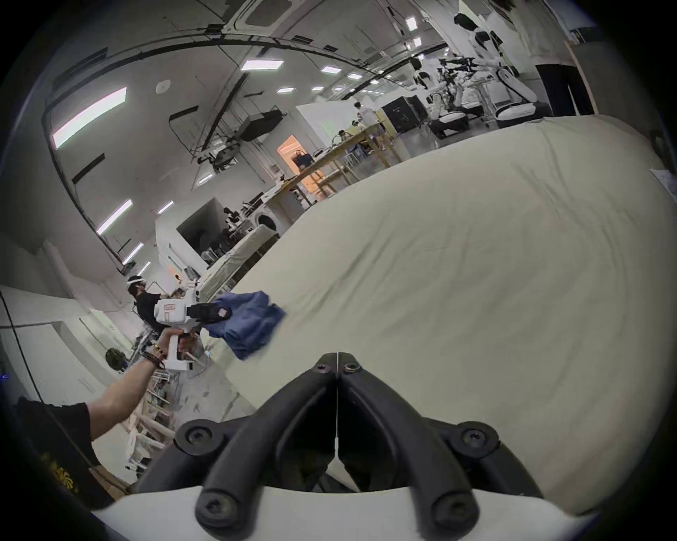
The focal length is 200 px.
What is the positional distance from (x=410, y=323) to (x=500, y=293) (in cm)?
11.8

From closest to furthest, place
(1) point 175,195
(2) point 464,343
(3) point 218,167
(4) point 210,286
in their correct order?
1. (2) point 464,343
2. (4) point 210,286
3. (1) point 175,195
4. (3) point 218,167

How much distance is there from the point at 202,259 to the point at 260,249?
5316mm

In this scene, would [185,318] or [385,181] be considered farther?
[385,181]

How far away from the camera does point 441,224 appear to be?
1.124 ft

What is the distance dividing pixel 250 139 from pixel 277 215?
17.553 ft

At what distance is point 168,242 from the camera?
5.168 m

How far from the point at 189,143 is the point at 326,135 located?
4784mm

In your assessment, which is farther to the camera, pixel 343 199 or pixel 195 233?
pixel 195 233

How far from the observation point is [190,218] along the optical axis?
564.8 centimetres

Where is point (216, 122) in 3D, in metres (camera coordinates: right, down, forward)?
(-3.313, -4.029, 3.740)

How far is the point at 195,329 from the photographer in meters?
0.443

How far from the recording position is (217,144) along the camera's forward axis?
17.089 feet

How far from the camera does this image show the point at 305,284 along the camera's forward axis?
491 mm

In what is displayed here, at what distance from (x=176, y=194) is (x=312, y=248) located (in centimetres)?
765.9

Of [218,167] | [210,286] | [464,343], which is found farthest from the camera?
[218,167]

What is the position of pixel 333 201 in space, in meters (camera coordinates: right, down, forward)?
(-0.030, -0.393, 1.101)

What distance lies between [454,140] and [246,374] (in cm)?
360.9

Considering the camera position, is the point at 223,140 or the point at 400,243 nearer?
the point at 400,243

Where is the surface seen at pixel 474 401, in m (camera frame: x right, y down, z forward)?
(0.119, 0.115, 0.124)

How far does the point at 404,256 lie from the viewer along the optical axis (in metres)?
0.340

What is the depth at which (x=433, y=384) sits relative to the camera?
16.0 cm

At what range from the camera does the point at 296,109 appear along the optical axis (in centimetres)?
531.7
